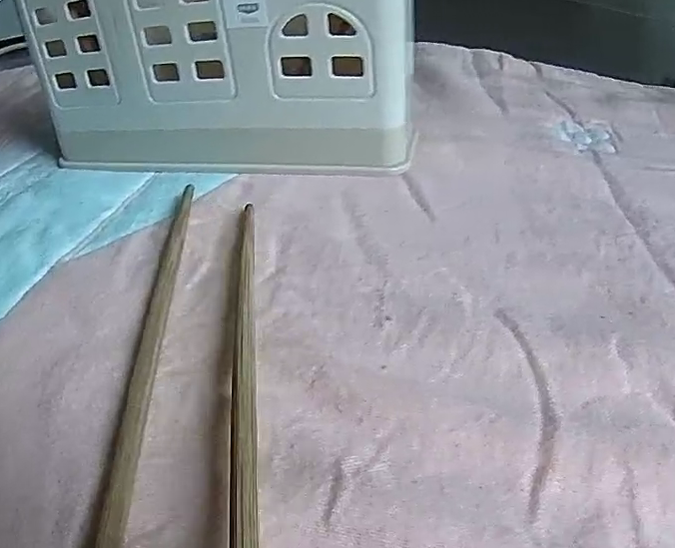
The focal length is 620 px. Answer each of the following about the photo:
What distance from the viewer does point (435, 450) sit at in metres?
0.16

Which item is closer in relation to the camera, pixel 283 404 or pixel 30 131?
pixel 283 404

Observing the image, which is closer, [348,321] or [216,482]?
[216,482]

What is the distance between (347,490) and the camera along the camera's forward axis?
15.0cm

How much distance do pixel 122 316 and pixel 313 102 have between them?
0.431ft

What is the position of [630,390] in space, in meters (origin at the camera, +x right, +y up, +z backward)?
(0.094, -0.031, -0.178)

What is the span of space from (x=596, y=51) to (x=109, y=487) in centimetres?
96.5

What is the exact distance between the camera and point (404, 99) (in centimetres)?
27.9

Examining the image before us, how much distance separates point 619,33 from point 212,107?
84.1 centimetres

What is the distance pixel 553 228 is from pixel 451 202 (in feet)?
0.15

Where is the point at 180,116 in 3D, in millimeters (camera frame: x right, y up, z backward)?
(-73, 80, -289)

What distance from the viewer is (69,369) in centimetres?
19.0

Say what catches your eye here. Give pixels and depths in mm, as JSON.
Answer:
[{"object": "white utensil holder", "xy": [230, 40], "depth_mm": 261}]

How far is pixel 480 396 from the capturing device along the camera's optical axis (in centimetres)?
17.6

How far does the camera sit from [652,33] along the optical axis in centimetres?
84.6

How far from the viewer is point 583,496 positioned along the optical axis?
14.7cm

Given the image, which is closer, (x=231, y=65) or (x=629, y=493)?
(x=629, y=493)

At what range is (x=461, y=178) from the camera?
0.29 m
